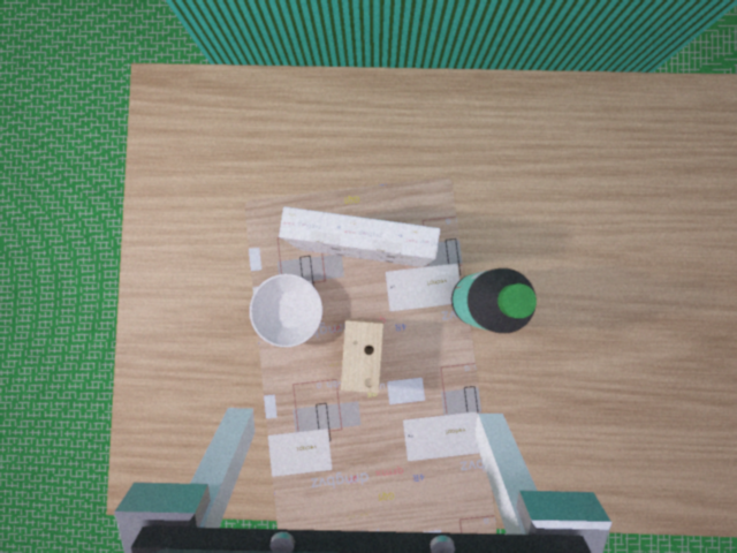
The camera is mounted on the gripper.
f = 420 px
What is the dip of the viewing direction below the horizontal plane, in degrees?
87 deg
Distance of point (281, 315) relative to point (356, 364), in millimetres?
122 mm
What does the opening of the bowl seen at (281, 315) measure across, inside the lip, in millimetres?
81 mm
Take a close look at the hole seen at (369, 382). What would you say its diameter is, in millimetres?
11 mm
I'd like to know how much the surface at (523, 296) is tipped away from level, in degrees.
0 deg
